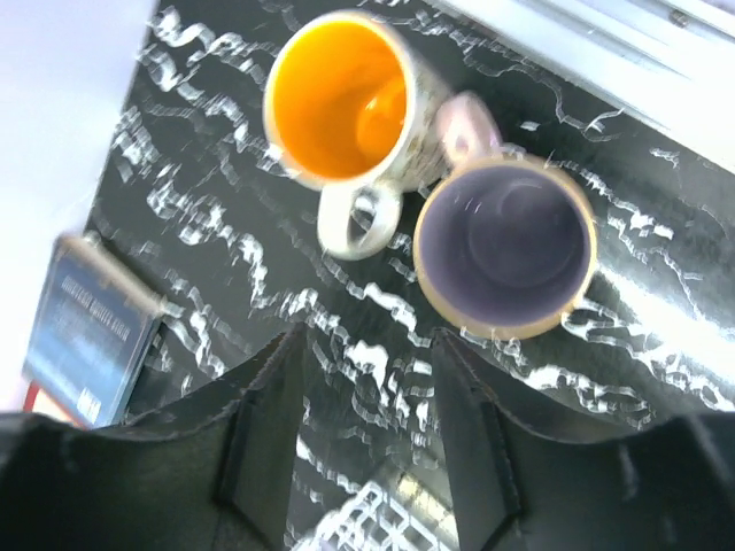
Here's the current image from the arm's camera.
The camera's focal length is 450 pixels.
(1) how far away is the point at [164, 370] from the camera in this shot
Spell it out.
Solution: forty-nine centimetres
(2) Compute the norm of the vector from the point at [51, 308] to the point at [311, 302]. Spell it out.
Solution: thirty-four centimetres
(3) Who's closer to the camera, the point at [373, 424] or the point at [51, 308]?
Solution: the point at [373, 424]
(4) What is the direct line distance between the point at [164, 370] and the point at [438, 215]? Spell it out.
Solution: thirty-nine centimetres
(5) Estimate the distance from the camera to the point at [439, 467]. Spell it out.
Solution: thirty-eight centimetres
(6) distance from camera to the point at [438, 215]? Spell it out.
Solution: twenty-four centimetres
